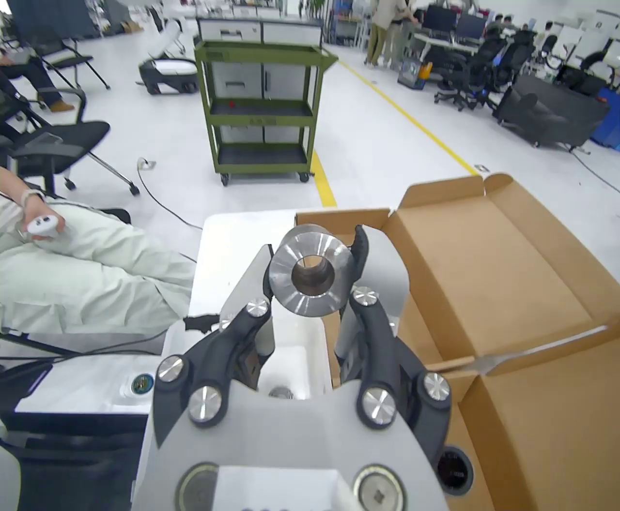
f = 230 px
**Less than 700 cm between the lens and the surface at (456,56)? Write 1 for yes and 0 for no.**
1

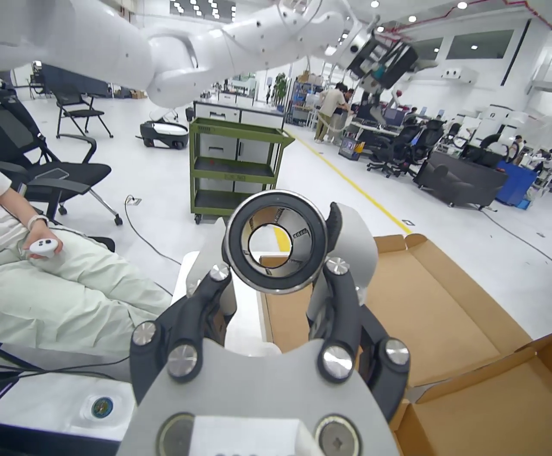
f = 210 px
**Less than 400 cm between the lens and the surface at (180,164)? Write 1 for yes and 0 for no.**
1

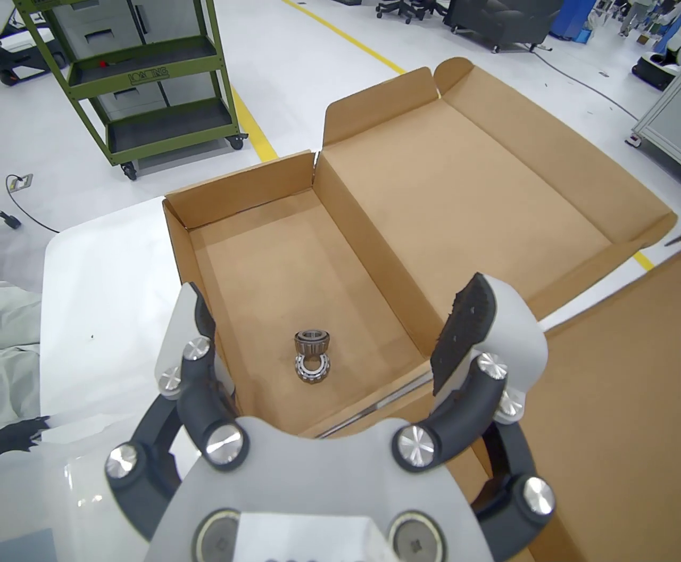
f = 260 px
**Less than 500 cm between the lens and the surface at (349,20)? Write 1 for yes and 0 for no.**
1

